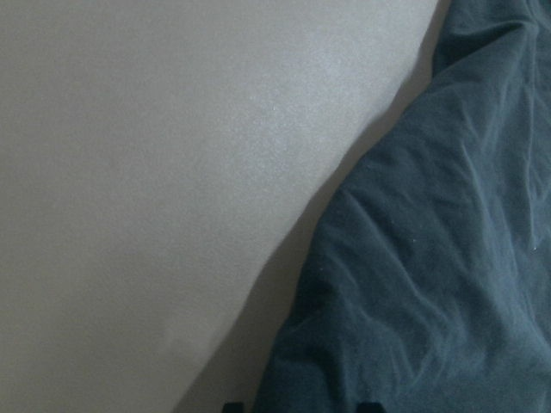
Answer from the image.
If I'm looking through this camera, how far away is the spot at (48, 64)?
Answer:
12.5 cm from the camera.
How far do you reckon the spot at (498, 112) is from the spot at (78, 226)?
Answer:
About 21.1 cm apart.
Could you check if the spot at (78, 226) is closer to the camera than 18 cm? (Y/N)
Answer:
Y
